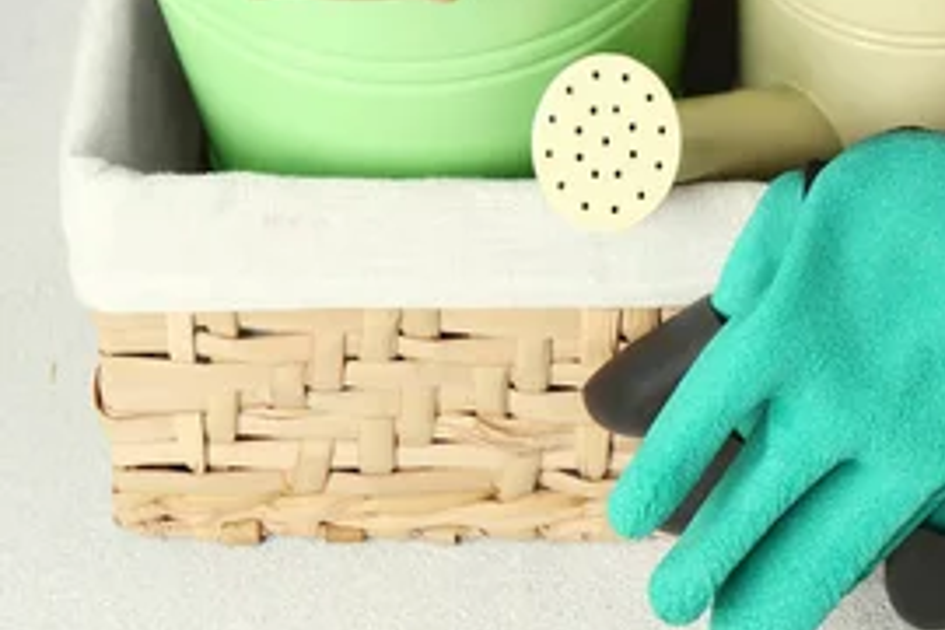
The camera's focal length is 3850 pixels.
Need depth of the green metal bucket located at (411, 47) from the camera. Give it in cm. Leave out the unit. 119
How far away from the viewer does the wicker basket located at (474, 274) sit? Give it in cm. Leave out the unit. 120
